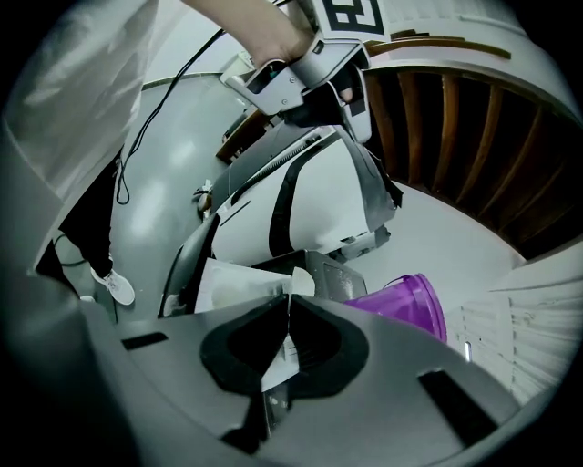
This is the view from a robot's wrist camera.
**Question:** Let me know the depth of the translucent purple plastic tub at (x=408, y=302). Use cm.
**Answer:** 15.1 cm

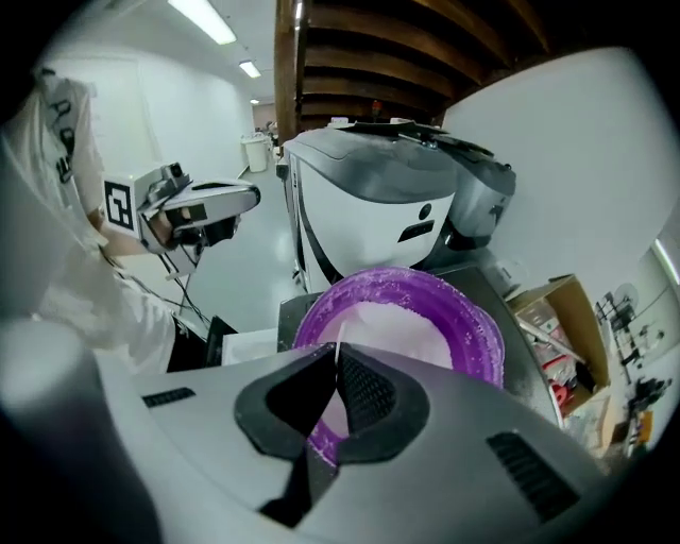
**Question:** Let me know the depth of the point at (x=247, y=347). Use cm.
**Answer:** 27.3 cm

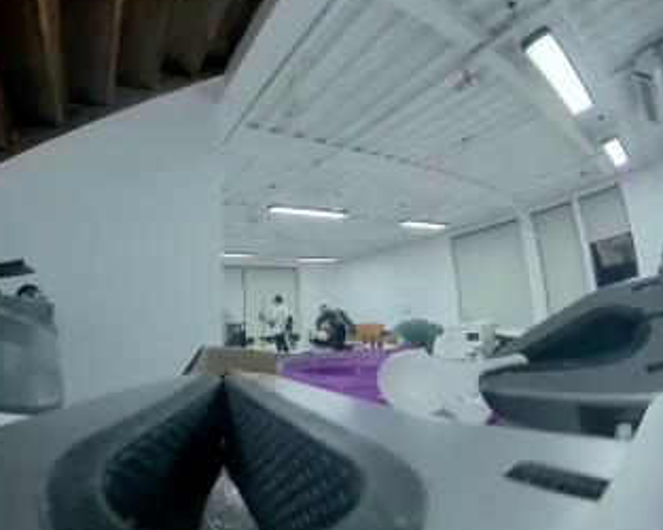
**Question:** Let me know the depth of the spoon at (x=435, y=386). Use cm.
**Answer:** 20.8 cm

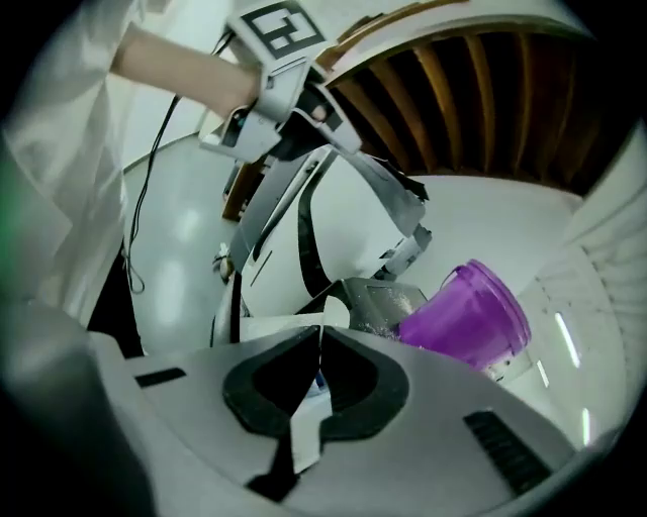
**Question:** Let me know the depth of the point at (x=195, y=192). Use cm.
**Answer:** 131.3 cm

